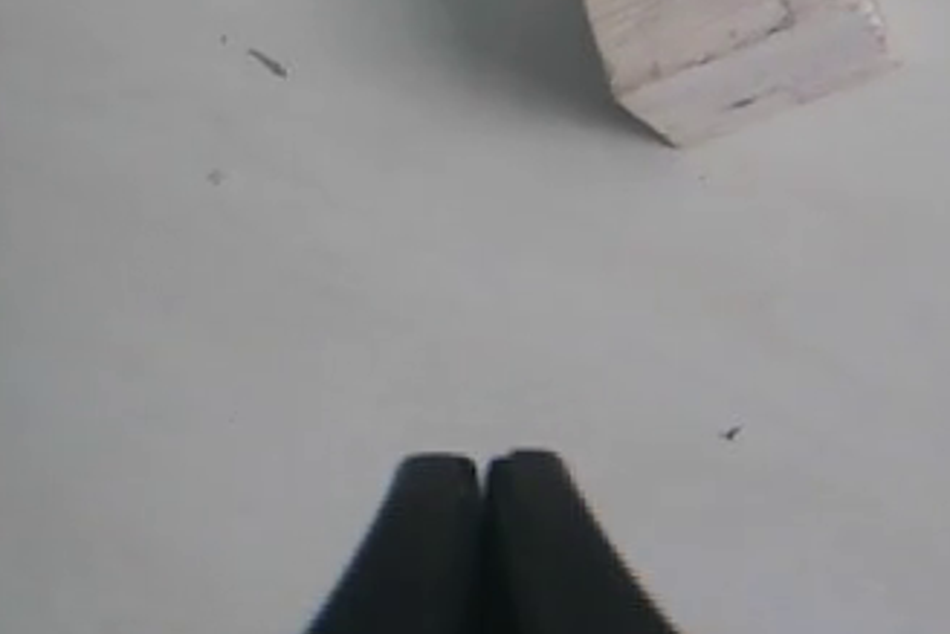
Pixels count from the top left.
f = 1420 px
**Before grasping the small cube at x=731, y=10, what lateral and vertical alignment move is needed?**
Move the gripper 51 millimeters to the right and 6 millimeters up.

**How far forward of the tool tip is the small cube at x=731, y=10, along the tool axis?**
162 millimeters from the fingertips.

